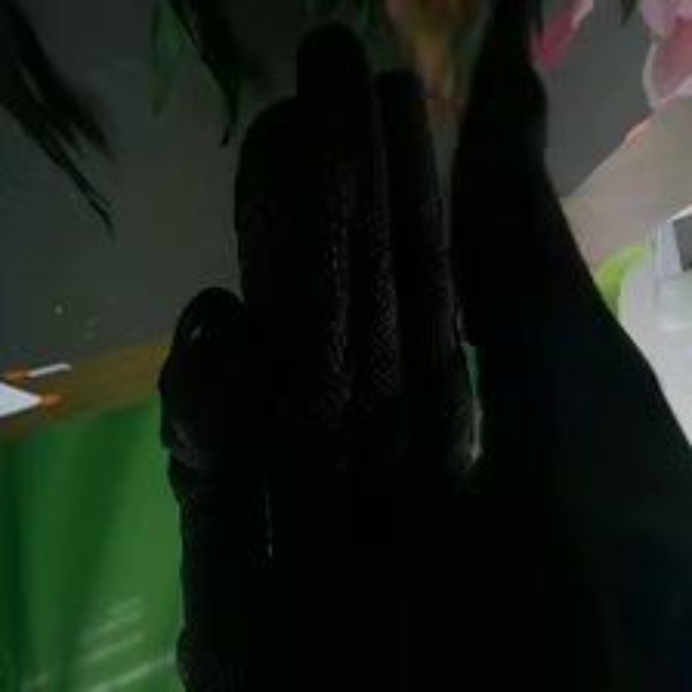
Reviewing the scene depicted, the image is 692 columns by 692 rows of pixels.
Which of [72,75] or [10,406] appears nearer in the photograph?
[72,75]

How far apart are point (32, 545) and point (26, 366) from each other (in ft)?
3.745

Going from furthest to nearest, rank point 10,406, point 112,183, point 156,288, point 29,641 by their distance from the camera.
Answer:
point 29,641
point 10,406
point 156,288
point 112,183

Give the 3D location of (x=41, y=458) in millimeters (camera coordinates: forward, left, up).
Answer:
(1072, 953, -200)

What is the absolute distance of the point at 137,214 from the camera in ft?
0.529

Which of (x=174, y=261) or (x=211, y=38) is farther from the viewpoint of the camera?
(x=174, y=261)

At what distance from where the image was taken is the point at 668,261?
79.83 inches

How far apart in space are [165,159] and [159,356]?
18.1 centimetres

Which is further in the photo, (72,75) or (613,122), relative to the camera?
(613,122)

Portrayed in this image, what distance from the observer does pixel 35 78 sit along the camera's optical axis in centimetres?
10.9

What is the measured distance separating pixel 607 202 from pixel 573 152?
0.381 ft

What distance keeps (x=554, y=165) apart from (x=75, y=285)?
294 millimetres

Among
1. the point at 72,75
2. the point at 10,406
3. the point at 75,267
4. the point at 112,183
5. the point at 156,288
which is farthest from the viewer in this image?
the point at 10,406

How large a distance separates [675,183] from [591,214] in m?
0.084

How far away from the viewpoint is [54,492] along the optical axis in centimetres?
106.7

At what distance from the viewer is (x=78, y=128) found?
0.405ft

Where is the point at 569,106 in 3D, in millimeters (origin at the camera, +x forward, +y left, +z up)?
(191, -122, 74)

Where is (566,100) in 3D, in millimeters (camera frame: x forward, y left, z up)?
(187, -117, 74)

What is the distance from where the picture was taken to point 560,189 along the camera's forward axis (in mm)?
263

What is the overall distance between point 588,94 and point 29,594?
1.459 metres

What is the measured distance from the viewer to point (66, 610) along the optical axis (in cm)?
104.4

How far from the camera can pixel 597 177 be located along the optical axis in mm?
266

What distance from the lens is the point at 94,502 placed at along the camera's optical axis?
3.534 feet
